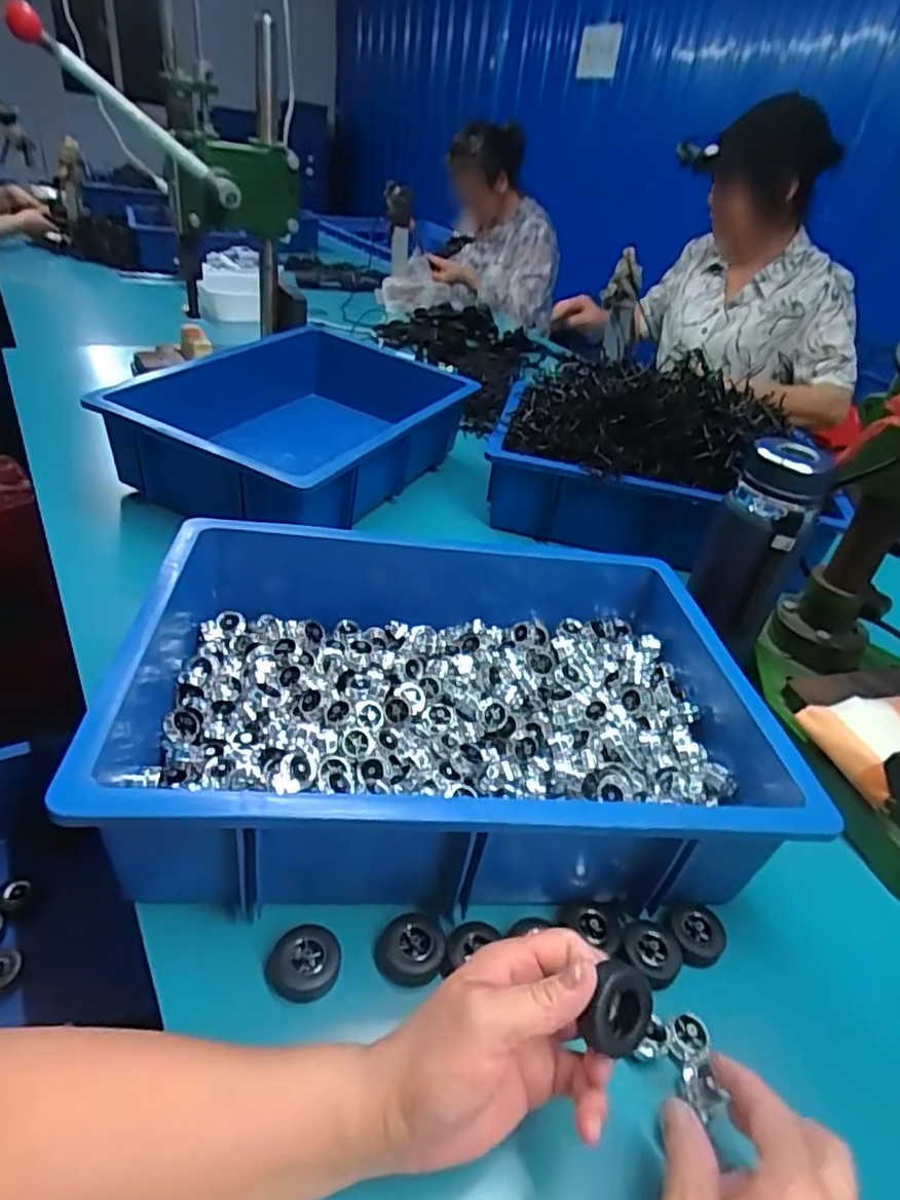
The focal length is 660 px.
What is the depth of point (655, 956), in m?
0.401
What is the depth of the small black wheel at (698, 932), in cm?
42.4
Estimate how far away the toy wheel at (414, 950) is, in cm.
38.6
